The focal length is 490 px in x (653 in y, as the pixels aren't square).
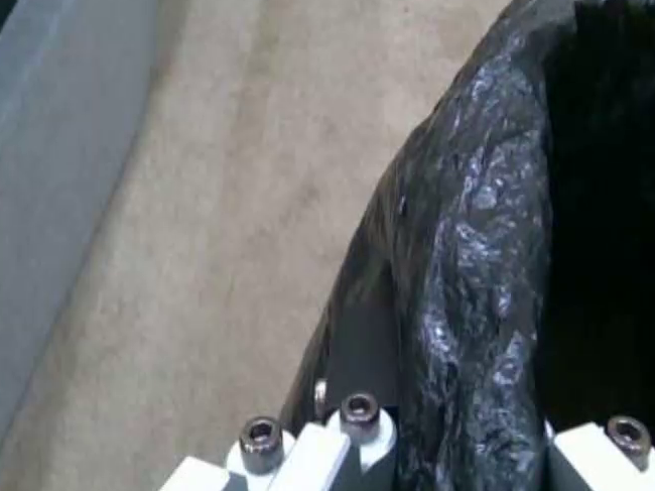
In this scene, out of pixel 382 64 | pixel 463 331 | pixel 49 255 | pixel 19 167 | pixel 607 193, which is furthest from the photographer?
pixel 382 64

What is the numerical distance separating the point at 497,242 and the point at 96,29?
585mm

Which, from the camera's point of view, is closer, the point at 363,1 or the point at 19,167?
the point at 19,167

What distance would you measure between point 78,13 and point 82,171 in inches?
4.80

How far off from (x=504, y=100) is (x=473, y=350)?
0.160ft

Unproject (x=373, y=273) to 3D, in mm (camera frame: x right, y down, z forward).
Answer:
(12, 6, 131)

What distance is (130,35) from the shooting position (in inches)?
26.02

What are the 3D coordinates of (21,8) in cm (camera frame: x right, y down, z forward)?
(-28.6, -16.6, 50.0)

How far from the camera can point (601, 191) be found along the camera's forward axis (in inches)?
6.89

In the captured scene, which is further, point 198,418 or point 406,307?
point 198,418

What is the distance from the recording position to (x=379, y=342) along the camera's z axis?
0.118m

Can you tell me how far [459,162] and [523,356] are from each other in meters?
0.037

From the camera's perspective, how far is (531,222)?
10.4cm

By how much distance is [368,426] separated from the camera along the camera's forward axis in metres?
0.102

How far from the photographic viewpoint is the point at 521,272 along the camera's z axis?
0.099 m

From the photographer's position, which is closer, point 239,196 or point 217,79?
point 239,196

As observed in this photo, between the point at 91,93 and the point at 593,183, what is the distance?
1.789 ft

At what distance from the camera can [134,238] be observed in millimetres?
603

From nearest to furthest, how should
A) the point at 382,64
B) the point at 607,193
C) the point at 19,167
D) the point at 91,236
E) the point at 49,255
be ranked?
the point at 607,193 → the point at 19,167 → the point at 49,255 → the point at 91,236 → the point at 382,64

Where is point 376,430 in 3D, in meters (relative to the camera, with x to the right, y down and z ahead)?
(0.010, 0.029, 0.102)

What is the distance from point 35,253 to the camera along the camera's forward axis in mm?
504

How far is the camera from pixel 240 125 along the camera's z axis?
0.681 meters

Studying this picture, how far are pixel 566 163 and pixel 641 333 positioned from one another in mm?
83
